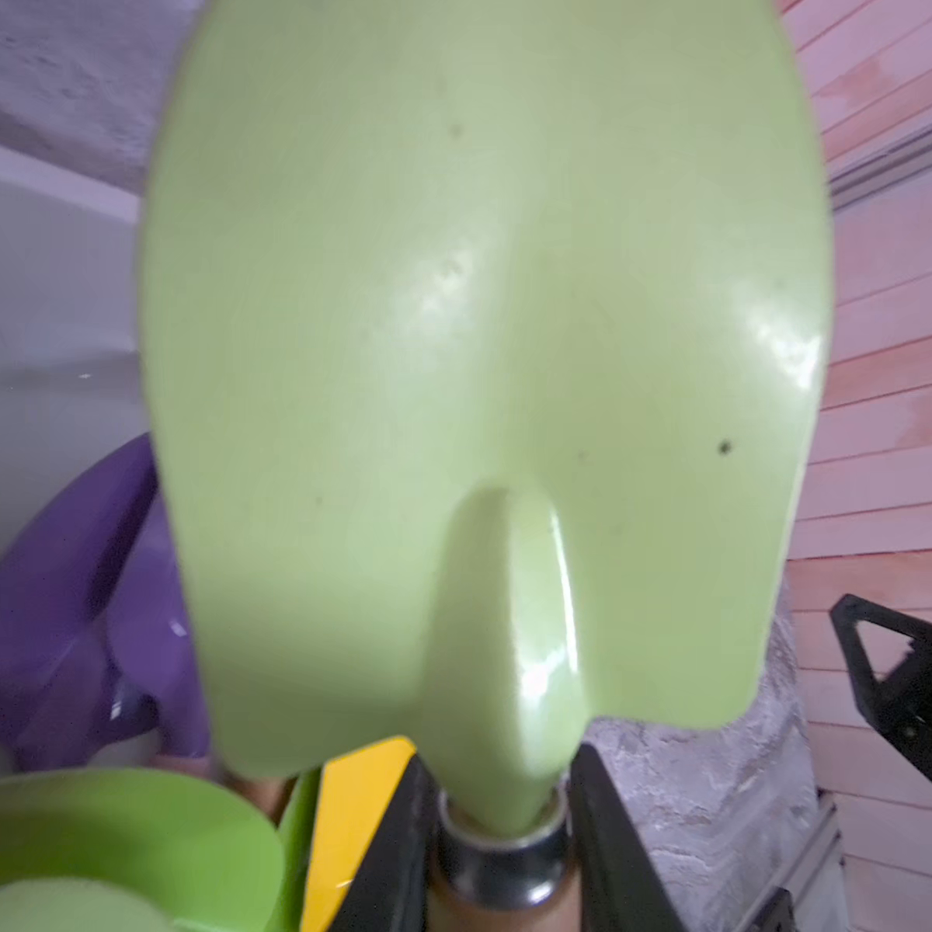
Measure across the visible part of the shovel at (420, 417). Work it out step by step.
Real size ≈ 6.4 cm
Endpoints: (151, 417), (814, 417)
Size in pixels = 814 − 151 = 663 px
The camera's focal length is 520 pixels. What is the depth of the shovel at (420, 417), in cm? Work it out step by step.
Distance = focal length × real size ÷ size in pixels = 520 × 6.4 ÷ 663 = 5.0 cm
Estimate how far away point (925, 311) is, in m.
0.643
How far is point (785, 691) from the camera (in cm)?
59.3
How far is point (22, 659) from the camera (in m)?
0.132
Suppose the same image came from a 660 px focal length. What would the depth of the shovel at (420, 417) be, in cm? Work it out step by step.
Distance = focal length × real size ÷ size in pixels = 660 × 6.4 ÷ 663 = 6.4 cm
